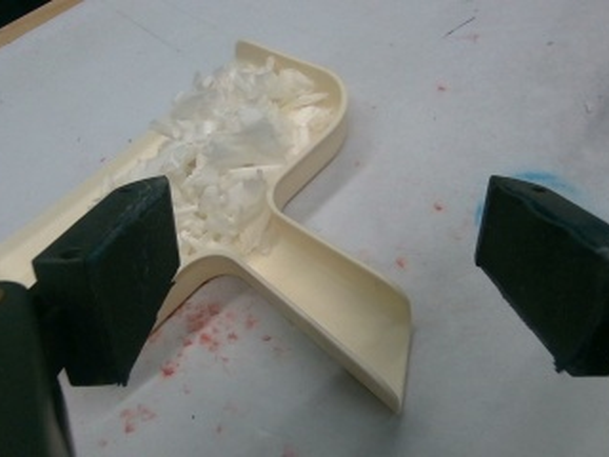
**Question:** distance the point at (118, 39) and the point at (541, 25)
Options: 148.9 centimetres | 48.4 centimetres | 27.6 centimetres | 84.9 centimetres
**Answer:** 27.6 centimetres

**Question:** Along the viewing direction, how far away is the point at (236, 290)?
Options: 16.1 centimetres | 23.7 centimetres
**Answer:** 16.1 centimetres

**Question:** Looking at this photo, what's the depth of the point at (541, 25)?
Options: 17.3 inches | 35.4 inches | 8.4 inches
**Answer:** 8.4 inches

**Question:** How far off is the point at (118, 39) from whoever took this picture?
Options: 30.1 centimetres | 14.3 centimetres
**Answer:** 30.1 centimetres

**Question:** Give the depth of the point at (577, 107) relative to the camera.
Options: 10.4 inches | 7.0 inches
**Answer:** 7.0 inches

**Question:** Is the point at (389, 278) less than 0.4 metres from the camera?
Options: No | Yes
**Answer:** Yes

